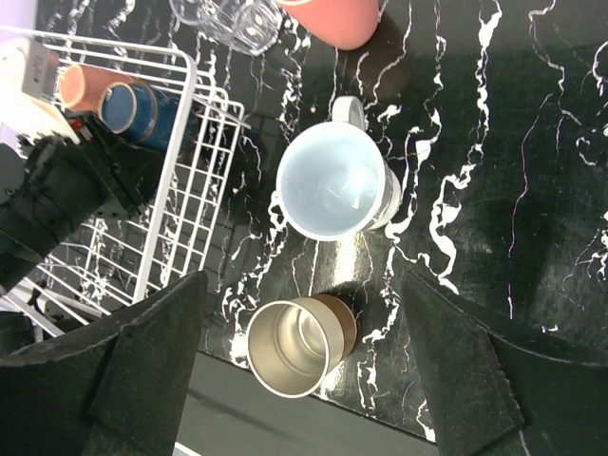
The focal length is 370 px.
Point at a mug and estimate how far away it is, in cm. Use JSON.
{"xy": [338, 190], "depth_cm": 33.6}
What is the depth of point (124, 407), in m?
0.08
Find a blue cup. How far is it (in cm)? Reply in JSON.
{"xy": [138, 111], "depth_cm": 35.7}
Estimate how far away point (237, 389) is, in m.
0.42
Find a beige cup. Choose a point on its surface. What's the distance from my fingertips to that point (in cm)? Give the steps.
Where the fingertips would meet: at (303, 280), depth ~ 14.9 cm
Beige cup: at (300, 336), depth ~ 36.7 cm
Ahead = object depth - fingertip depth = 36.7 - 14.9 = 21.8 cm
Right of the fingertips ~ -0.5 cm
Down from the fingertips ~ 8.4 cm
Distance = sqrt(ahead**2 + right**2 + down**2) = sqrt(21.8**2 + (-0.5)**2 + 8.4**2) = 23.4 cm
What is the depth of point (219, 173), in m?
0.44
